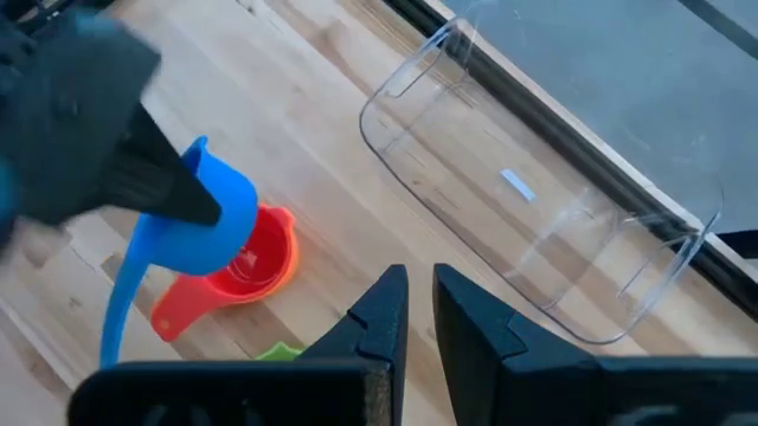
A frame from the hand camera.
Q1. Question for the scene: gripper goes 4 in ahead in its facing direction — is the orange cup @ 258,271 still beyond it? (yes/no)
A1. yes

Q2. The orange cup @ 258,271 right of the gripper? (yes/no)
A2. no

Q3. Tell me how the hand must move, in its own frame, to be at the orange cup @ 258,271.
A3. 5.1 in left, then 4.7 in down, then 8.6 in forward

